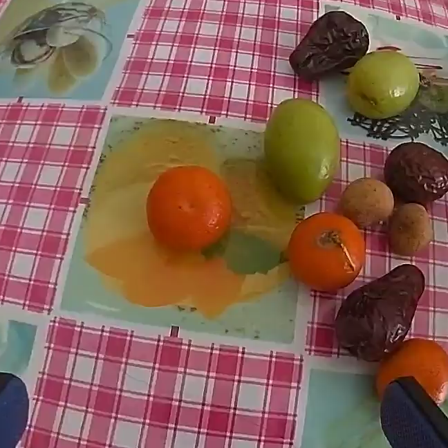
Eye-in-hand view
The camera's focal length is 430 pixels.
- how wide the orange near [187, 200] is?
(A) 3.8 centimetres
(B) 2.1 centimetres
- (A) 3.8 centimetres
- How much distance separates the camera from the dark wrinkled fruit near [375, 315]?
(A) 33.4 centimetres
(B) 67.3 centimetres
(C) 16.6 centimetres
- (C) 16.6 centimetres
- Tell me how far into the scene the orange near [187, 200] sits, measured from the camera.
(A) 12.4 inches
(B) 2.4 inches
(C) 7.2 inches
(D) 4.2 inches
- (C) 7.2 inches
